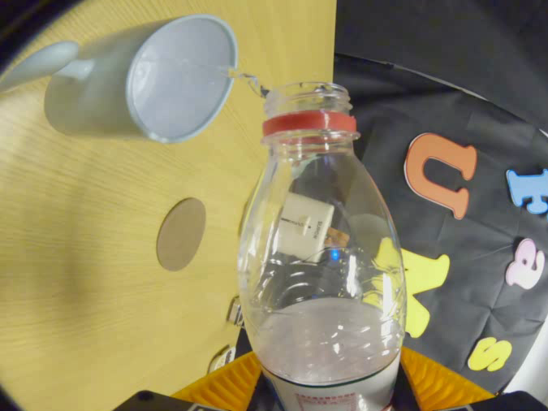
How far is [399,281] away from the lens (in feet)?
0.274

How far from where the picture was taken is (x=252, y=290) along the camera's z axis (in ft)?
0.294

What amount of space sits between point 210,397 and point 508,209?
4.018ft

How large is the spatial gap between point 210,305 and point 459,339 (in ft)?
3.057

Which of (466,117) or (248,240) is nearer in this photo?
(248,240)

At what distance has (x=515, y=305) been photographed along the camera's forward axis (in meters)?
0.712

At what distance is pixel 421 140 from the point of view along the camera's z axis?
85.9cm

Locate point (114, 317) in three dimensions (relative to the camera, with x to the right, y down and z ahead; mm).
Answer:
(-190, 129, 236)

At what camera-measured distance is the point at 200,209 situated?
0.383 metres

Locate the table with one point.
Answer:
[49,266]

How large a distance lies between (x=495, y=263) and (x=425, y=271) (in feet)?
1.154

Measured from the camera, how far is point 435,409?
51 millimetres

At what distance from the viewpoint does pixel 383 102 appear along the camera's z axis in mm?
902

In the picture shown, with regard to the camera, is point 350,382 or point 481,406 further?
point 350,382

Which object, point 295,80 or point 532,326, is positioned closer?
point 295,80

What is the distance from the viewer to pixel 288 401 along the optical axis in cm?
8.2

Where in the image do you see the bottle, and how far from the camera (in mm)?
[321, 266], 79 mm

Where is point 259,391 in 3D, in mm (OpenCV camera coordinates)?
(-11, 86, 84)

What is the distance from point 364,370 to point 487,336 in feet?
3.855
